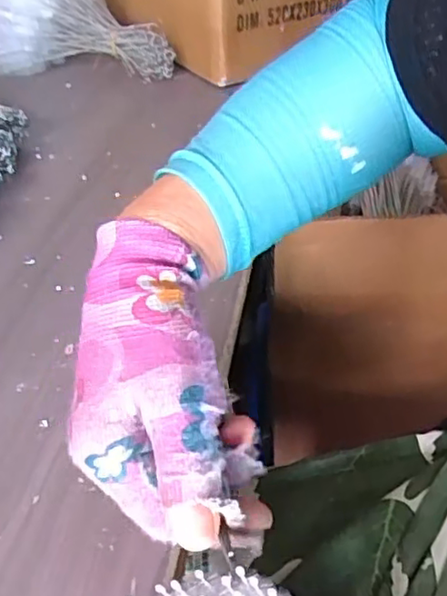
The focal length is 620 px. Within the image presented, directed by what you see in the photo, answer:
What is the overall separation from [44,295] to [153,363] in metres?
0.233

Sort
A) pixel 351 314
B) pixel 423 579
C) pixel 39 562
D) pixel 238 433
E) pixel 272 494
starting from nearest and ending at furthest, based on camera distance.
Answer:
pixel 238 433, pixel 39 562, pixel 423 579, pixel 272 494, pixel 351 314

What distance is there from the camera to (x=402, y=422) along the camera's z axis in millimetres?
766

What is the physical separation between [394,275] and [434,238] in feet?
0.183

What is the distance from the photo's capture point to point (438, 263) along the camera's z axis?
0.599m

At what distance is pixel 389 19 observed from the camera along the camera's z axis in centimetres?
29.8

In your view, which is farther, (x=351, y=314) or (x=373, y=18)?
(x=351, y=314)

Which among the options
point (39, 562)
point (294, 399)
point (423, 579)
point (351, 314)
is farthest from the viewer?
point (294, 399)

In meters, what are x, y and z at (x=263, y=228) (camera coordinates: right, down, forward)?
(0.019, -0.034, 0.302)

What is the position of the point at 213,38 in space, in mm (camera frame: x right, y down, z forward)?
(-17, -481, 1174)

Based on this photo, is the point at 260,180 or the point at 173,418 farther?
the point at 260,180

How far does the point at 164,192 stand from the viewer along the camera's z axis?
27.6 centimetres

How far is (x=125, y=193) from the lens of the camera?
56.1 centimetres

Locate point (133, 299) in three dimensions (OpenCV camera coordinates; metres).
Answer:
(-0.036, 0.001, 0.248)

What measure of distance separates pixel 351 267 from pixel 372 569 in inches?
12.05

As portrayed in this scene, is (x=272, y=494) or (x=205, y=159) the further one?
(x=272, y=494)

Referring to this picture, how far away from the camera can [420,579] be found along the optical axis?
0.342m

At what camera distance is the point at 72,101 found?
72.2 cm

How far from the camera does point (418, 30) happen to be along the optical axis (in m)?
0.282

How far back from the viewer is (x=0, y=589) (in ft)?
0.924

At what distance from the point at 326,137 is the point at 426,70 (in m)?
0.053

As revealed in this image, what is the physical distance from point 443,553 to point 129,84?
1.998 feet

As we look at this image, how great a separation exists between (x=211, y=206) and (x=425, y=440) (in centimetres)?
25.8
